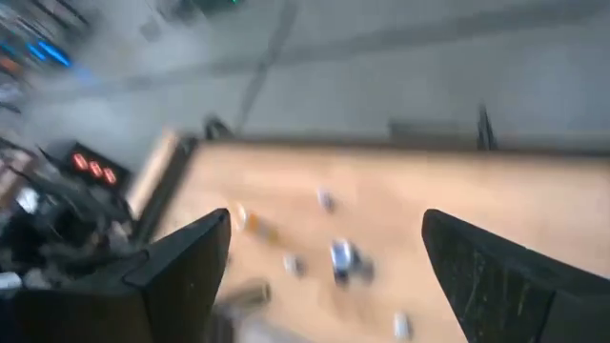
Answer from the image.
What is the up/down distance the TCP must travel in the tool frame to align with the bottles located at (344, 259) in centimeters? 24 centimeters down.
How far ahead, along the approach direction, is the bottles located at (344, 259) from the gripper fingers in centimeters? 31 centimeters.
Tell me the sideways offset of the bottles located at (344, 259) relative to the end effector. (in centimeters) 5 centimeters right.
